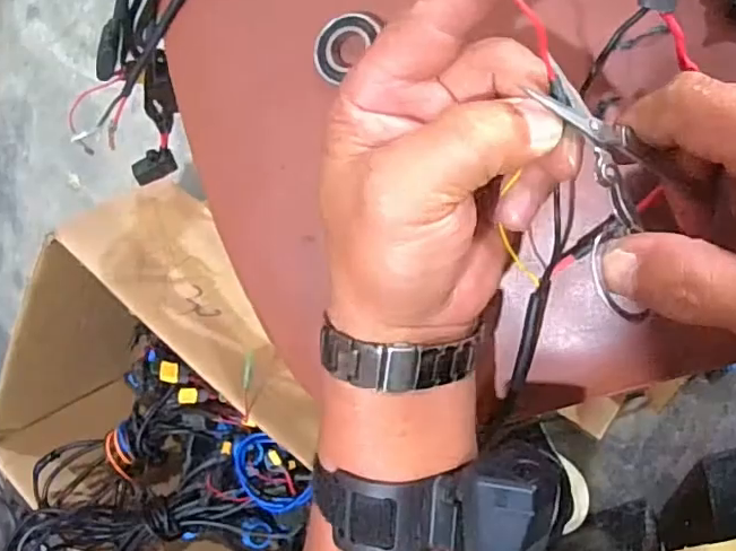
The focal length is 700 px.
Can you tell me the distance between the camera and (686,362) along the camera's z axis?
0.286 meters

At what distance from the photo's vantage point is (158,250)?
642mm

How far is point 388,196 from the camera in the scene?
21.0 centimetres

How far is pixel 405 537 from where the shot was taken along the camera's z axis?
0.265 m

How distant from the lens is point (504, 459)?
0.843 ft

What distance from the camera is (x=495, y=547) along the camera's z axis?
0.830ft

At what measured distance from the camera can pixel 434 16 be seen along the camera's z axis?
0.210 meters

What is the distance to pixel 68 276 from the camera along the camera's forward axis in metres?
0.666

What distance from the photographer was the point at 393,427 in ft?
0.843
